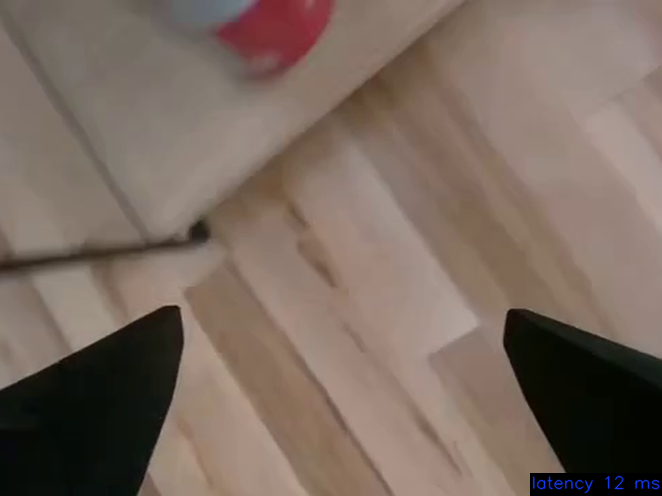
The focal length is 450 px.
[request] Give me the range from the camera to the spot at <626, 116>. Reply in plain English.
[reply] The distance from the camera to the spot at <626, 116> is 20.2 cm.
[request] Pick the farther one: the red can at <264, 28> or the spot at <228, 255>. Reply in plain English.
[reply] Between the red can at <264, 28> and the spot at <228, 255>, the one lying at greater depth is the spot at <228, 255>.
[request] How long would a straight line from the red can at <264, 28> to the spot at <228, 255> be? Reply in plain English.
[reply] Between the red can at <264, 28> and the spot at <228, 255>, the distance is 13.5 cm.
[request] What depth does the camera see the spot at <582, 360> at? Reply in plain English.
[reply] From where the picture was taken, the spot at <582, 360> is about 8.3 cm away.
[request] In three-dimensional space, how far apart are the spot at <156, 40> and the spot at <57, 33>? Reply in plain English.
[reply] From the spot at <156, 40> to the spot at <57, 33> it is 5.6 cm.
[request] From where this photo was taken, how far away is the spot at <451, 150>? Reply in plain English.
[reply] The image puts the spot at <451, 150> at a depth of 21.9 cm.
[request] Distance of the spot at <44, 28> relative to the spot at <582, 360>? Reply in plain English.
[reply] The segment joining the spot at <582, 360> and the spot at <44, 28> has a length of 26.4 cm.
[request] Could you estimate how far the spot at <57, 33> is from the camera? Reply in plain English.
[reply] In this image, the depth of the spot at <57, 33> is roughly 21.3 cm.
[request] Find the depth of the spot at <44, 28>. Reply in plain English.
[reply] The distance from the camera to the spot at <44, 28> comes out to 21.4 cm.
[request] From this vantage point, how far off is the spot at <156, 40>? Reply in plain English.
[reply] The range from the camera to the spot at <156, 40> is 20.2 cm.
